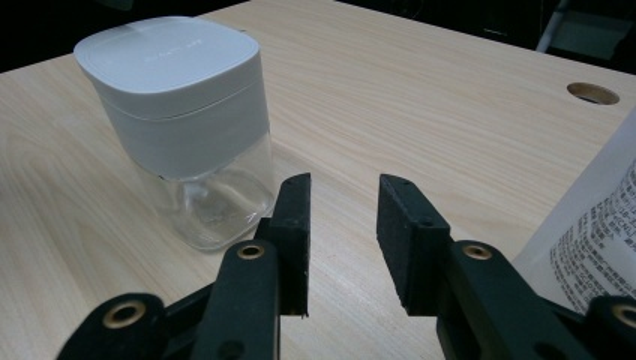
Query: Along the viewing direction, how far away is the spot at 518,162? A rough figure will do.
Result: 27 centimeters
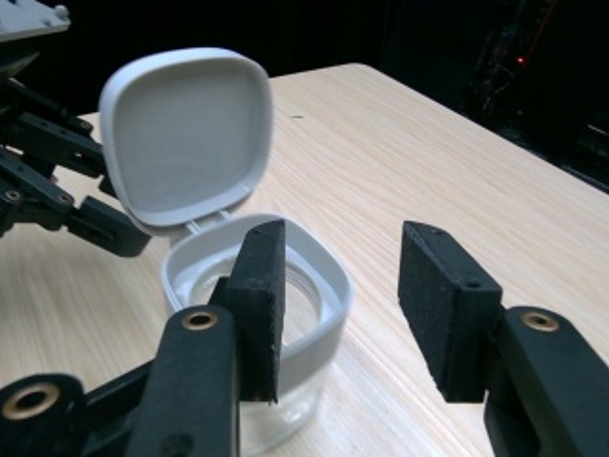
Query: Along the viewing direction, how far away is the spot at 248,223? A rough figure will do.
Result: 21 centimeters
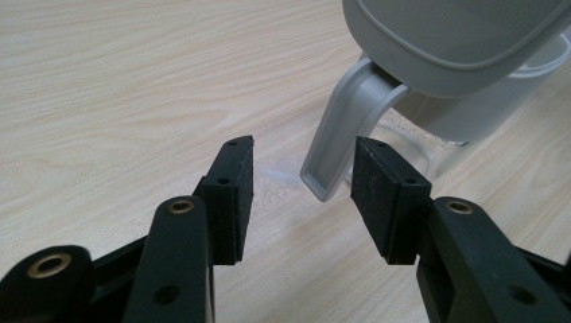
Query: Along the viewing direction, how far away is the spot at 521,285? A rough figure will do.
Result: 5 centimeters
